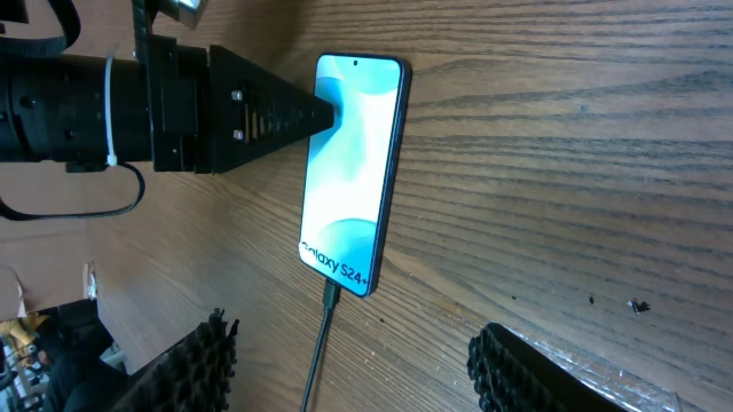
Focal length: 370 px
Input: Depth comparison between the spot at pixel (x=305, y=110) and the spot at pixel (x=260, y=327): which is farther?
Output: spot at pixel (x=260, y=327)
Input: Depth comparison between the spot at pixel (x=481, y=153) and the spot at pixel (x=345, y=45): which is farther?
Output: spot at pixel (x=345, y=45)
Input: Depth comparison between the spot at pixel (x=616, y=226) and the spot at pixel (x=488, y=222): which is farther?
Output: spot at pixel (x=488, y=222)
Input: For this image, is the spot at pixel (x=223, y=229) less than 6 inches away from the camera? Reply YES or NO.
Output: NO
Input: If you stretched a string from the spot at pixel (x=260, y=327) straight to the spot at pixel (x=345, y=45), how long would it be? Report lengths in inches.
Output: 11
